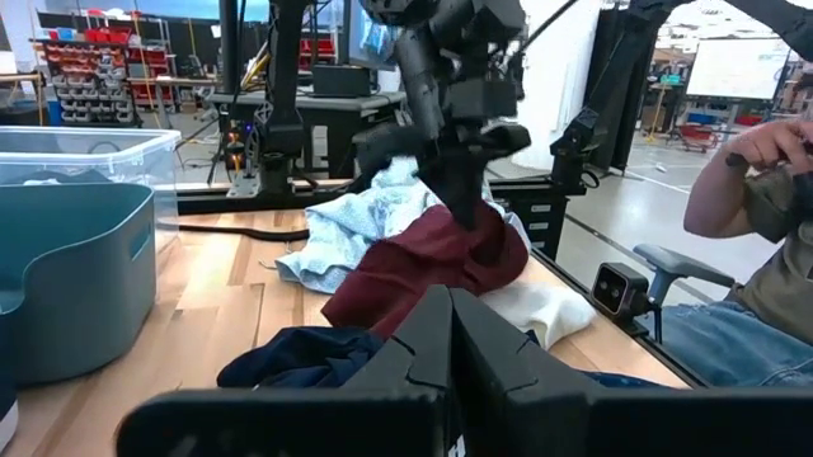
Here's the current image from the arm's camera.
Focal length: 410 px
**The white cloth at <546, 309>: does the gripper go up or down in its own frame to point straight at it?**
Down.

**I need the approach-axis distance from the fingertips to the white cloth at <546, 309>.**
293 mm.

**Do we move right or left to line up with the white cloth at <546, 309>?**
Right.

